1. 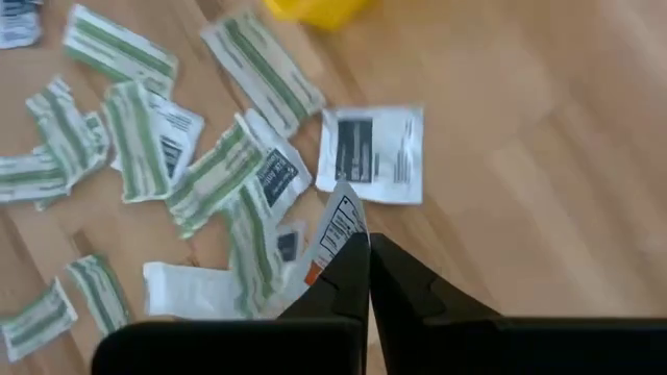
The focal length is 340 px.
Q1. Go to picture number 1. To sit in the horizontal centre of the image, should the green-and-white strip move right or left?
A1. Right

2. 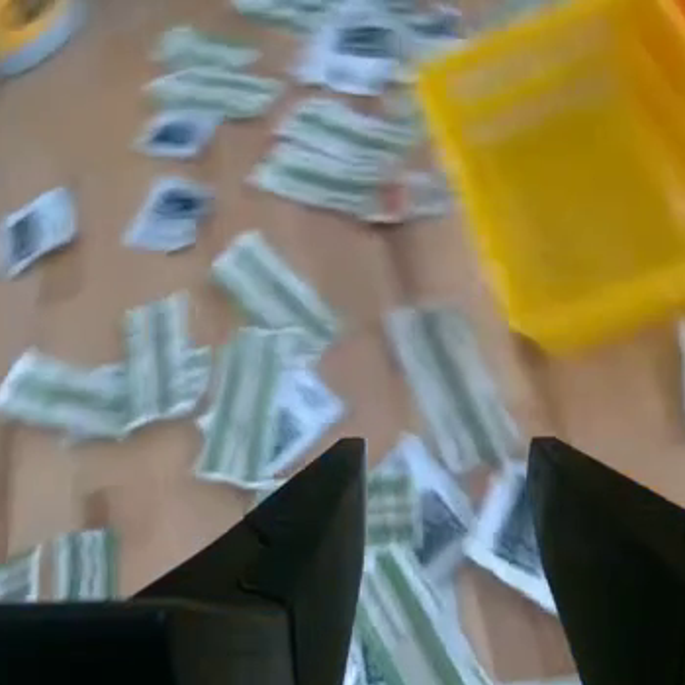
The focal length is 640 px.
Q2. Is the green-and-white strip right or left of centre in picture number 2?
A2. Right

